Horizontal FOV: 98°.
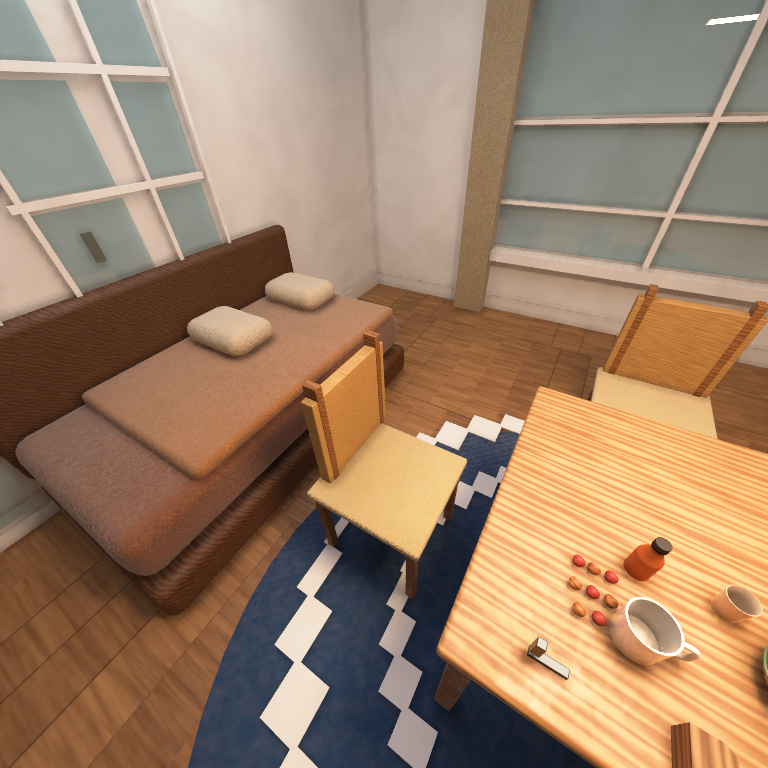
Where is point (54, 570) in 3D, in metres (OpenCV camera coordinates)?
(-1.517, 0.859, 1.533)

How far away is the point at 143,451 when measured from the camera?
4.620 ft

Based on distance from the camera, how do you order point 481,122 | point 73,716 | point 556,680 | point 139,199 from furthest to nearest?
point 481,122
point 139,199
point 73,716
point 556,680

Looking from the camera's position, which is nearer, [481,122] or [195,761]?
[195,761]

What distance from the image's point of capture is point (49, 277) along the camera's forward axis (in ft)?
4.891

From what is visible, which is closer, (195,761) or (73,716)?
(195,761)

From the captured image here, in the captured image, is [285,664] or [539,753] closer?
[539,753]

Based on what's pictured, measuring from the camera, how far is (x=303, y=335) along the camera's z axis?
1981 mm

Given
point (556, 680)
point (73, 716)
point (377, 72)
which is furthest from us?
point (377, 72)

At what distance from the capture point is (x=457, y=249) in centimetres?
315.5

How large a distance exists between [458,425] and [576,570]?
136.0 cm

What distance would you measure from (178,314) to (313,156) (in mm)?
1590

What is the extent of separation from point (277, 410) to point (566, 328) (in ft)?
8.597

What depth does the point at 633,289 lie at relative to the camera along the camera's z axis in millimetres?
2608

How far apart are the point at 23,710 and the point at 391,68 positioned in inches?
162.27

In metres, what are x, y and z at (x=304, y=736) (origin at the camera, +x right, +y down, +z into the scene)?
(-0.262, 1.161, 1.096)

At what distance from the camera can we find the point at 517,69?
83.10 inches

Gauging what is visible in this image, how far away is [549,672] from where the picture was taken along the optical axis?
64.0cm

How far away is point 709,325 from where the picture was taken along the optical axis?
1.418 m

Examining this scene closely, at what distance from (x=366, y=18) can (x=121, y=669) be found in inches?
162.45

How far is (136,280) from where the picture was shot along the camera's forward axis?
5.654 feet

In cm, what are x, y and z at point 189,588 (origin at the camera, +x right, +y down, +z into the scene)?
(-78.5, 82.6, 134.4)

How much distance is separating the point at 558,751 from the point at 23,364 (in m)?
2.485
